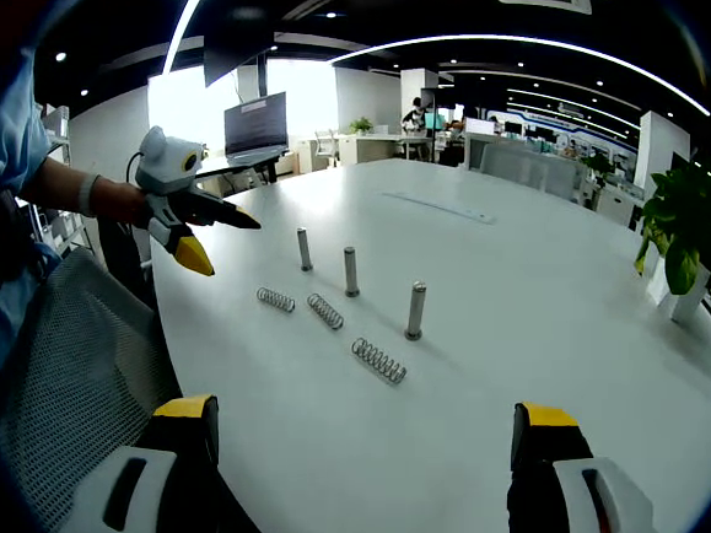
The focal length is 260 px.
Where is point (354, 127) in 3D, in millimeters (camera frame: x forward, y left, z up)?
(4024, 29, 2403)

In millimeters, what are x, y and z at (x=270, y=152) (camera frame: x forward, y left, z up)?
(908, 329, 445)

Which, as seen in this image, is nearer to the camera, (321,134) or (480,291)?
(480,291)

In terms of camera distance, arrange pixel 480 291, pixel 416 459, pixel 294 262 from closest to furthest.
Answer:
1. pixel 416 459
2. pixel 480 291
3. pixel 294 262

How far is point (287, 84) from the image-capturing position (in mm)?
3695

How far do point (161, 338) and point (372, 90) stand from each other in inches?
234.94

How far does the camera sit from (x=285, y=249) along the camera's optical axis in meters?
0.412

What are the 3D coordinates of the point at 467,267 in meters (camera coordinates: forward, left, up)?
(0.346, -0.159, 0.000)

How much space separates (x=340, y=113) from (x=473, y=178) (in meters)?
4.562

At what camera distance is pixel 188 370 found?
0.668 ft

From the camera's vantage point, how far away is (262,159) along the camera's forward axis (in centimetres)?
83.4

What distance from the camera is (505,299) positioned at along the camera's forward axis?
280mm

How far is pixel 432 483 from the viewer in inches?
4.72

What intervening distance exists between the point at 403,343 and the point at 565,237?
0.495 meters

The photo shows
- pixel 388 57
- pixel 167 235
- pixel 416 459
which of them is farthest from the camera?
pixel 388 57

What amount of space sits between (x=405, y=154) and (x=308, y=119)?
191.6cm

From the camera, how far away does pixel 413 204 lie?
59.2 cm

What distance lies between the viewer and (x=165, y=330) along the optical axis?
24.9 centimetres

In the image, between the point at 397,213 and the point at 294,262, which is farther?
the point at 397,213

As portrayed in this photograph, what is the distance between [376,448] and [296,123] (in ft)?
16.260

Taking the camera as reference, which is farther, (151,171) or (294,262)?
(294,262)

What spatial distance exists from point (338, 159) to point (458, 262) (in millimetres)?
4167

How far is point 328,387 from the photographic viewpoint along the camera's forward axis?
0.640 ft
